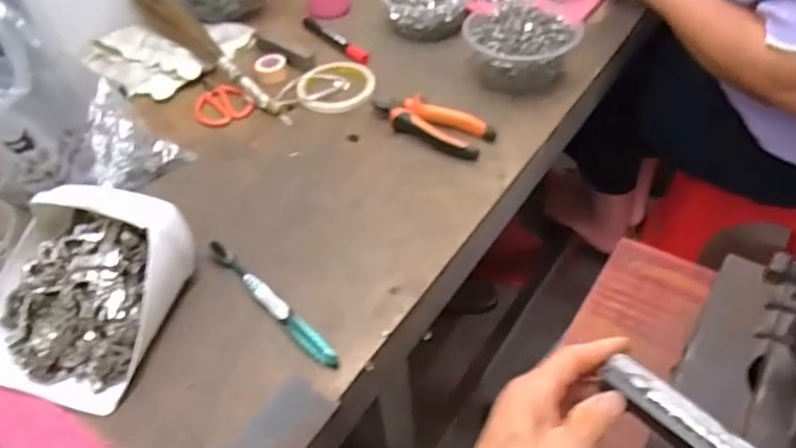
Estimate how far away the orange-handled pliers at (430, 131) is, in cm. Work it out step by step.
Opposite edges: (386, 99), (493, 141)
Actual size across the view ≈ 13.1 cm
Size in the image = √((493 - 386)² + (141 - 99)²) = 115 px
Focal length ≈ 610 px
Distance = focal length × actual size / size in the image = 610 × 13.1 / 115 = 69.5 cm
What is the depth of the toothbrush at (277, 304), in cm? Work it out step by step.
Opposite edges: (211, 242), (337, 368)
Actual size across the view ≈ 15.8 cm
Size in the image = √((337 - 211)² + (368 - 242)²) = 178 px
Distance = focal length × actual size / size in the image = 610 × 15.8 / 178 = 54.1 cm
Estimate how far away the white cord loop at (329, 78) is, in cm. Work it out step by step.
Opposite edges: (295, 87), (375, 87)
Actual size across the view ≈ 10.1 cm
Size in the image = 375 - 295 = 80 px
Distance = focal length × actual size / size in the image = 610 × 10.1 / 80 = 77.0 cm
